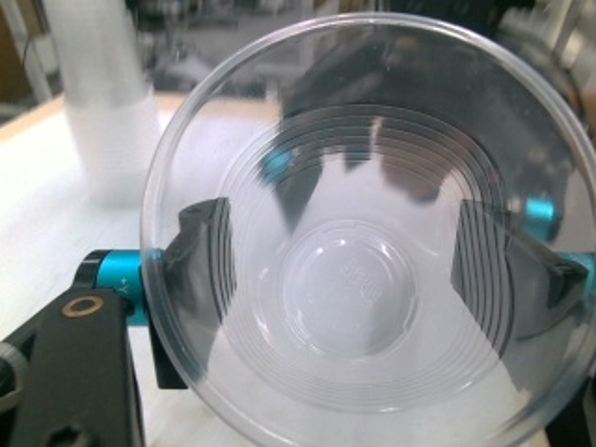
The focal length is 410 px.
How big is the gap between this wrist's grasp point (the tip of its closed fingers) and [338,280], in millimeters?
16

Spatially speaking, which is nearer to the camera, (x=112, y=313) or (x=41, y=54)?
(x=112, y=313)

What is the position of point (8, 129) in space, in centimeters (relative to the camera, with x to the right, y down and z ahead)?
(-35.4, -11.5, 50.0)

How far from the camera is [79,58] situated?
0.291 meters

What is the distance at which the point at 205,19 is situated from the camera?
2860 mm

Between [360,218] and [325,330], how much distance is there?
0.122 feet

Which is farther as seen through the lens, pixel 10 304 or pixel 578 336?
pixel 10 304

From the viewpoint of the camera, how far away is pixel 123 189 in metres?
0.355

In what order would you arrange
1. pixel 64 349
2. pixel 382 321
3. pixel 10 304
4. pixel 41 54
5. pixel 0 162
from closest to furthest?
pixel 64 349, pixel 382 321, pixel 10 304, pixel 0 162, pixel 41 54

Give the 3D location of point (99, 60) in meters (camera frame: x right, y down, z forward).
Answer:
(-0.143, -0.118, 0.294)

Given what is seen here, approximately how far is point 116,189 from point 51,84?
191.1cm

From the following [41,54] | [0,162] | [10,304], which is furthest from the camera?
[41,54]

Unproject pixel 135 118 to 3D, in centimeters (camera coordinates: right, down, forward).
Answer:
(-13.0, -8.4, 32.6)

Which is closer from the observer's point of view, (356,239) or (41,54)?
(356,239)

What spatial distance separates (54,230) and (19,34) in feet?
6.378

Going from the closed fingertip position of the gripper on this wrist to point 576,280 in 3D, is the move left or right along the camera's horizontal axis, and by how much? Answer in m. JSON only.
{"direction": "right", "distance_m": 0.041}

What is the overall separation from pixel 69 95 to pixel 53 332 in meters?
0.304

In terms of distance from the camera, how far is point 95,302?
72 mm

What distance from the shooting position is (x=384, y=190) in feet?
0.421

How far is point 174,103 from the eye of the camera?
1.953 ft

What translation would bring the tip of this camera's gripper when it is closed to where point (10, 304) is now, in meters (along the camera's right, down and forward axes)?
(-0.205, 0.047, 0.160)

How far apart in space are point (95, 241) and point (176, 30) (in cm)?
292.1

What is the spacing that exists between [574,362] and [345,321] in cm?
5.9

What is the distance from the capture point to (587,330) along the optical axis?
0.232 ft

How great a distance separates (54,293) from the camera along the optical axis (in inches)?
11.12

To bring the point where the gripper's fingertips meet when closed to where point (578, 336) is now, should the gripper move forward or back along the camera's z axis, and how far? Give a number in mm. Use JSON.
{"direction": "back", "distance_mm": 41}

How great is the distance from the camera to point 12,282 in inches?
11.44
